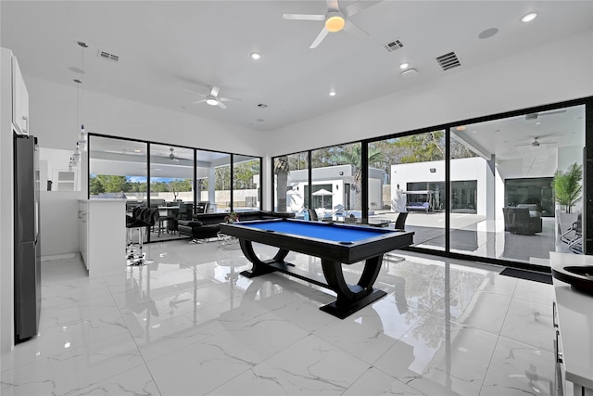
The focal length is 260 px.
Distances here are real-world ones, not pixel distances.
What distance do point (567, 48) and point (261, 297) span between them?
5748mm

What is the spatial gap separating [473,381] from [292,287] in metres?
2.22

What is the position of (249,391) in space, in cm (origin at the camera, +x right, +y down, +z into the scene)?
(-31, 127, 170)

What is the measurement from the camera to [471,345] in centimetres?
221

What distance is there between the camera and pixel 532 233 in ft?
14.9

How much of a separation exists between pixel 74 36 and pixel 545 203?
8011 mm

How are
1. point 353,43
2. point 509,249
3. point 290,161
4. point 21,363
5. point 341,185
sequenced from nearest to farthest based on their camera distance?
point 21,363 < point 353,43 < point 509,249 < point 341,185 < point 290,161

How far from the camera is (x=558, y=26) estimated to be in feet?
11.9

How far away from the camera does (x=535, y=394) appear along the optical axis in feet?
5.51

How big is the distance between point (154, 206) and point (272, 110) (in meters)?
4.26

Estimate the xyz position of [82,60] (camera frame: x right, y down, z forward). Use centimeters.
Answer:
(-377, -241, 453)

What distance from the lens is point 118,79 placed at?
5207 mm

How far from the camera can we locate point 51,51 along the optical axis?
4.25m

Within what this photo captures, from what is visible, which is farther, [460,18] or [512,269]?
[512,269]

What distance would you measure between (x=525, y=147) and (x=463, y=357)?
177 inches

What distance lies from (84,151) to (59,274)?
285cm

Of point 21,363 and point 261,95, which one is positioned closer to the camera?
point 21,363

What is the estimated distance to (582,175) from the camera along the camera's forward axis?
3.93 m

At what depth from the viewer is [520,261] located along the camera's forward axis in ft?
14.6

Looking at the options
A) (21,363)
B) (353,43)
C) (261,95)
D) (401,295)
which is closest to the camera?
(21,363)

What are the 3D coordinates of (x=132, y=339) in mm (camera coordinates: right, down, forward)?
(-1472, 1269, 2307)

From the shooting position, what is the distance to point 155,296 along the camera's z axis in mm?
3289
